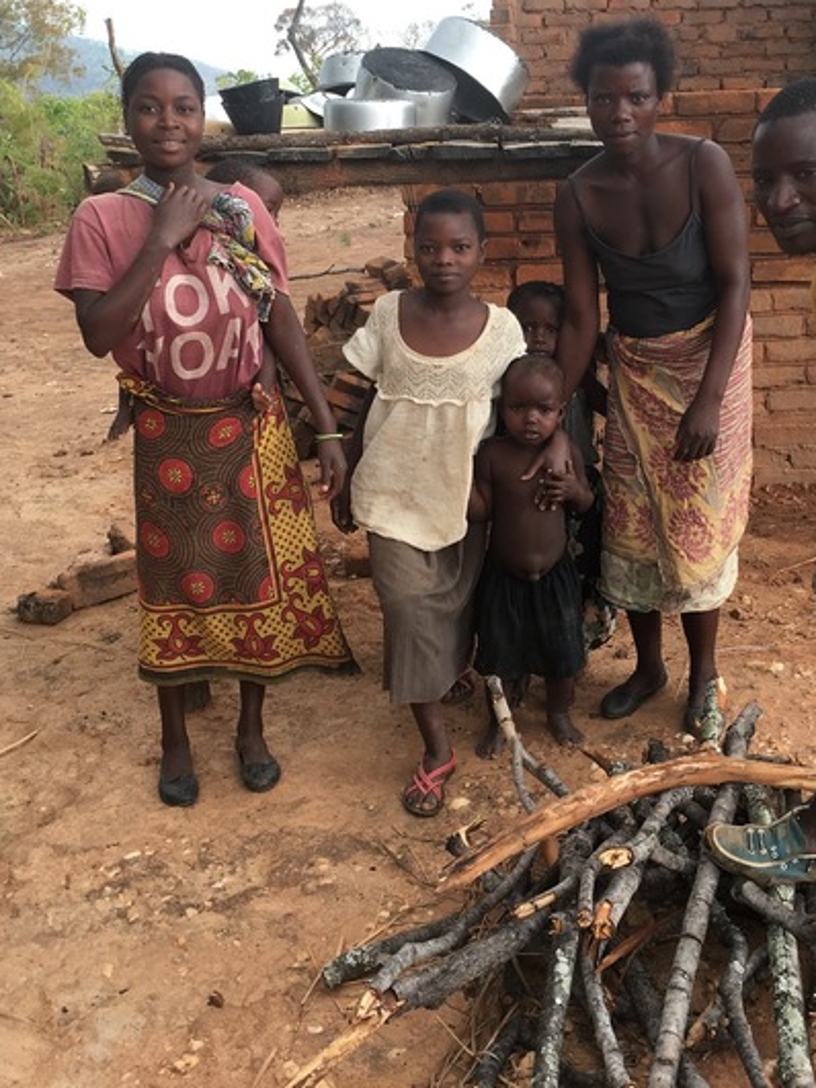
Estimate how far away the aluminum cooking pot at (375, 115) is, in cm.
461.3
